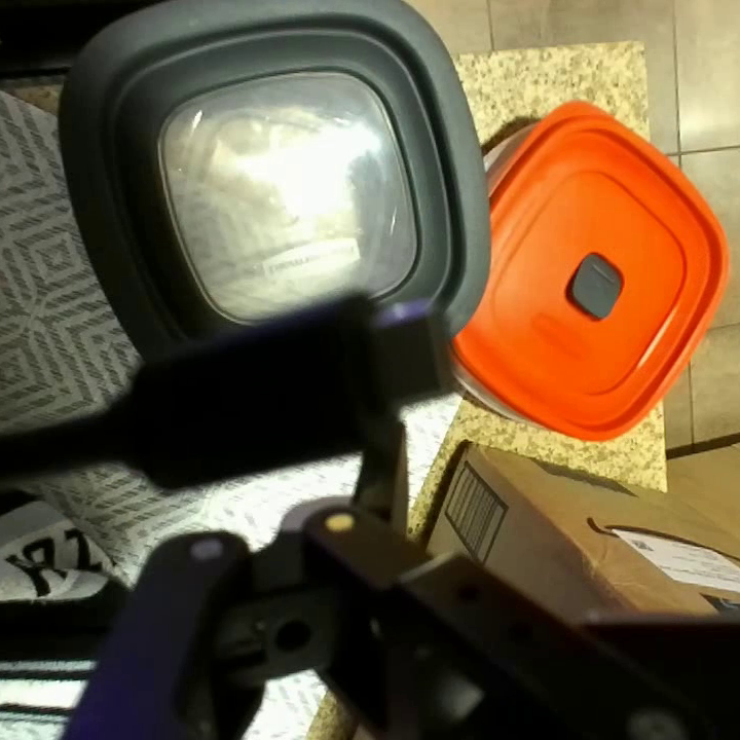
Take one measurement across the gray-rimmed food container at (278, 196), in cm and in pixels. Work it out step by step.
Real size ~ 17.8 cm
Edge pixels: (68, 185), (479, 155)
Size in pixels = sqrt((479 - 68)**2 + (185 - 155)**2) = 412 px
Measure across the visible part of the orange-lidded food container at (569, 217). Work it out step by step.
Real size ~ 17.6 cm
Edge pixels: (570, 437), (621, 124)
Size in pixels = sqrt((621 - 570)**2 + (437 - 124)**2) = 317 px
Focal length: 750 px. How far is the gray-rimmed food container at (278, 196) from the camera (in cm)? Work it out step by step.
Distance from the camera = focal length * real size / size in pixels = 750 * 17.8 / 412 = 32.4 cm
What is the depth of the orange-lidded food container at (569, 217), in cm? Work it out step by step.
Distance from the camera = focal length * real size / size in pixels = 750 * 17.6 / 317 = 41.6 cm
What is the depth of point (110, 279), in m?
0.322
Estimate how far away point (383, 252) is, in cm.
36.5
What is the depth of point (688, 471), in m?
1.347
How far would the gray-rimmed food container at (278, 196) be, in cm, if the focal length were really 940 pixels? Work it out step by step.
Distance from the camera = focal length * real size / size in pixels = 940 * 17.8 / 412 = 40.6 cm
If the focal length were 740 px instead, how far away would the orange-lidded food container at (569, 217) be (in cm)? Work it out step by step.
Distance from the camera = focal length * real size / size in pixels = 740 * 17.6 / 317 = 41.1 cm
